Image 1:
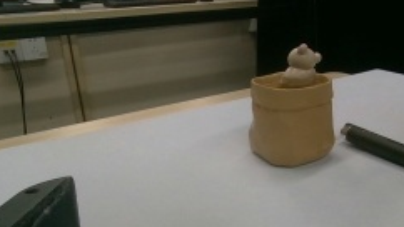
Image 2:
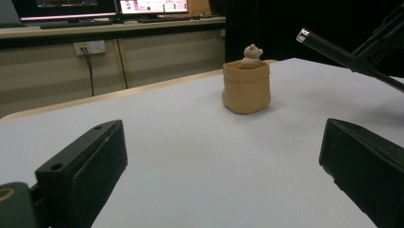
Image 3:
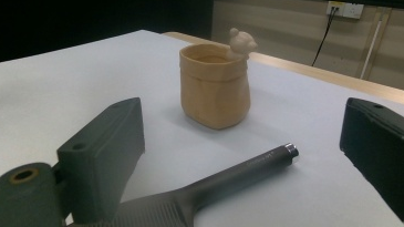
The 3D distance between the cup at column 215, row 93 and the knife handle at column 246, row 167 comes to 8 cm.
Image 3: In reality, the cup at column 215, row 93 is 7 cm wide.
